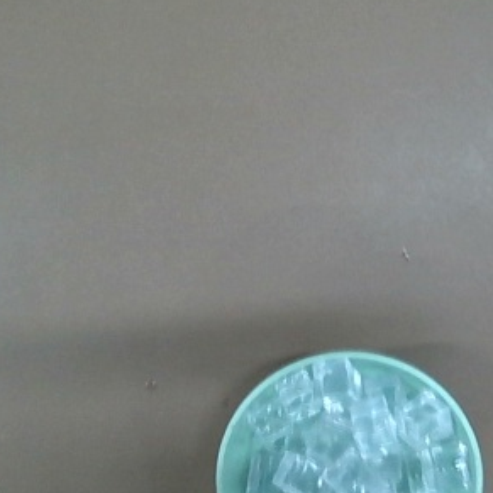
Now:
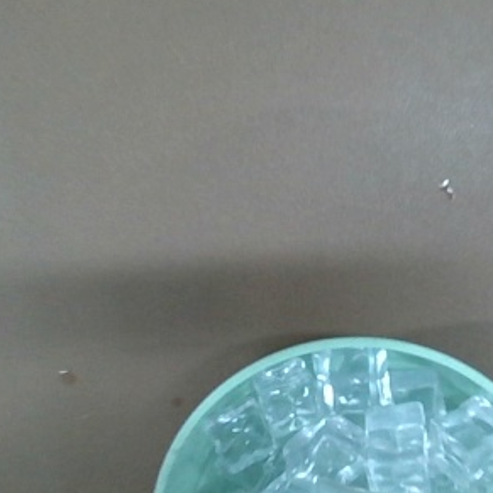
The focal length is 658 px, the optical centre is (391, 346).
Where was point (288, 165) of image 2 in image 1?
[299, 241]
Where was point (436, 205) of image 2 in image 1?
[398, 266]
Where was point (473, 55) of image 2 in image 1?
[419, 168]
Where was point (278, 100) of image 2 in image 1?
[292, 200]
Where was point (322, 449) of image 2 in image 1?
[323, 430]
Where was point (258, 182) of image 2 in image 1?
[279, 253]
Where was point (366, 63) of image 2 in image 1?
[349, 175]
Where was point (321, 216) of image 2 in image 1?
[321, 274]
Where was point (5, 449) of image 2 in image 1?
[106, 437]
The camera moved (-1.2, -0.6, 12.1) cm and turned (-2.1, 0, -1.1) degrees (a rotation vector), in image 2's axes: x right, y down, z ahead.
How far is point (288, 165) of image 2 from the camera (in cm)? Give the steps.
Same point in image 1: (299, 241)
Lens distortion: small
Corrected for the turn = (299, 241) rotated by (2.1, 0, 1.1) degrees = (301, 214)
Shift in y = 214 − 165 = 49 px
Pixels from centre = 214 − 346 = -132 px
Depth = (focal length × move down − pixels from centre × move ahead) ÷ shift = (658 × (-0.6) − (-132) × 12.1) ÷ 49 = (-394.8 − (-1597.2)) ÷ 49 = 1202.4 ÷ 49 = 24.5 cm
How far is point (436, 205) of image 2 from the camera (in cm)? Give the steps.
Same point in image 1: (398, 266)
Lens distortion: small
Corrected for the turn = (398, 266) rotated by (2.1, 0, 1.1) degrees = (400, 242)
Shift in y = 242 − 205 = 37 px
Pixels from centre = 242 − 346 = -104 px
Depth = (focal length × move down − pixels from centre × move ahead) ÷ shift = (658 × (-0.6) − (-104) × 12.1) ÷ 37 = (-394.8 − (-1258.4)) ÷ 37 = 863.6 ÷ 37 = 23.3 cm
